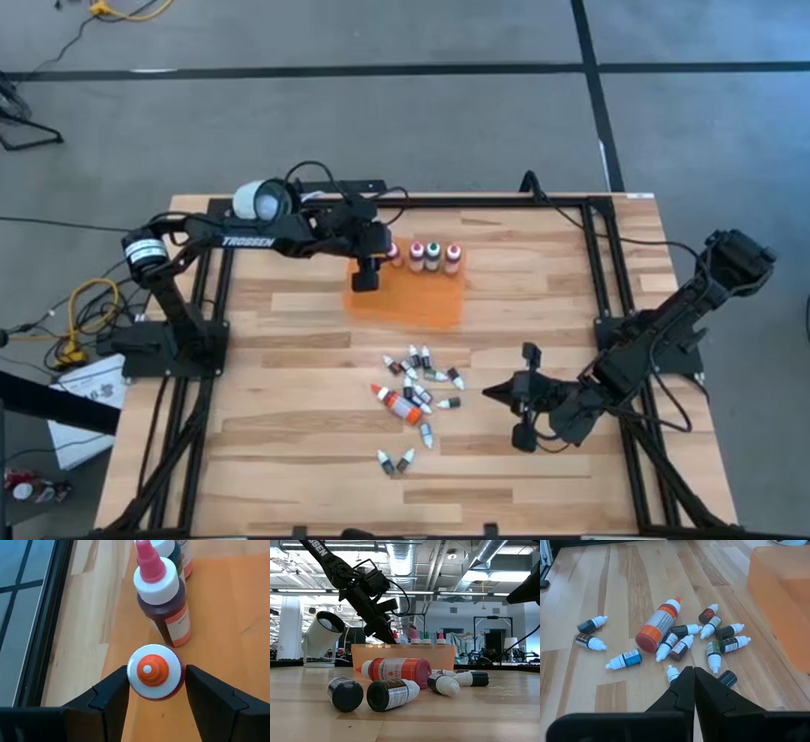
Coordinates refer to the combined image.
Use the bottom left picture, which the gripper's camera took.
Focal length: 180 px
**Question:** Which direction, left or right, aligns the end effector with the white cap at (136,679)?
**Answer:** left

